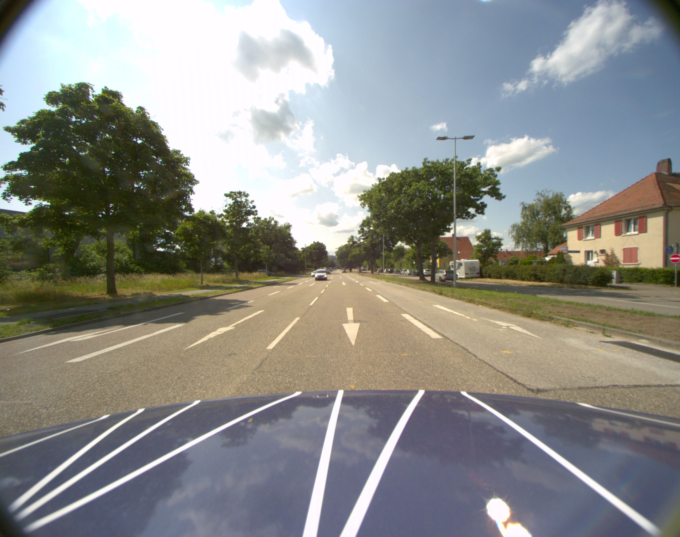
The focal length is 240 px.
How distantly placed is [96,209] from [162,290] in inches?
264

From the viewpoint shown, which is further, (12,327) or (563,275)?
(563,275)

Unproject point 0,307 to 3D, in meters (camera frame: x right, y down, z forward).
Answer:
(-15.14, 1.62, 10.60)

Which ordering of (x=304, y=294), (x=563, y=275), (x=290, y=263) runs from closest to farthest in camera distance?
(x=304, y=294)
(x=563, y=275)
(x=290, y=263)

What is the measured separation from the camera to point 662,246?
775 inches

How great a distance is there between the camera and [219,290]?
20966 millimetres

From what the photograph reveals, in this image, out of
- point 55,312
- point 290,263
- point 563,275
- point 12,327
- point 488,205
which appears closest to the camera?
point 12,327

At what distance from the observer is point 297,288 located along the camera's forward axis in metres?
23.3

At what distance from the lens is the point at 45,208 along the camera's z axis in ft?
45.2

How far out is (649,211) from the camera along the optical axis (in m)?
20.2

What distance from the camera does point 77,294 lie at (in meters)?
15.0

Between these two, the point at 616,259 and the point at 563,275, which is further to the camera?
the point at 616,259

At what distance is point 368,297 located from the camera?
45.4ft

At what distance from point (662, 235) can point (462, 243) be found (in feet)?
173

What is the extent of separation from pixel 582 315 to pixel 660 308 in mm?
6145

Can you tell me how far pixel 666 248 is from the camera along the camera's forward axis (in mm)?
16788

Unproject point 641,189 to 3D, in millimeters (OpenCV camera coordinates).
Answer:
(28815, -7784, 22911)

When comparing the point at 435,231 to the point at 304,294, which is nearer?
the point at 304,294

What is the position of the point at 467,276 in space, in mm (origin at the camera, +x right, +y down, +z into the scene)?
(17687, 741, 33357)

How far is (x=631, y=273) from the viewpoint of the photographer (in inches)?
756

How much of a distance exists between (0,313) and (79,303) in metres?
2.74

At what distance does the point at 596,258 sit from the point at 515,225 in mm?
15719

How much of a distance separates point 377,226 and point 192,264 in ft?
128
